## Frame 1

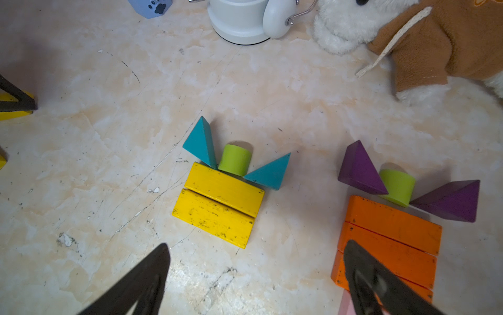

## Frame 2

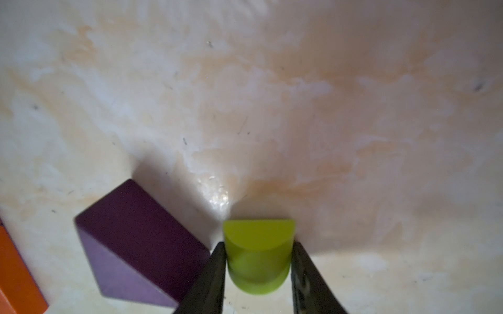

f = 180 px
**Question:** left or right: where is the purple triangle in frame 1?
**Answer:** Right

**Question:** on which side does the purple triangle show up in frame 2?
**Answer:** Left

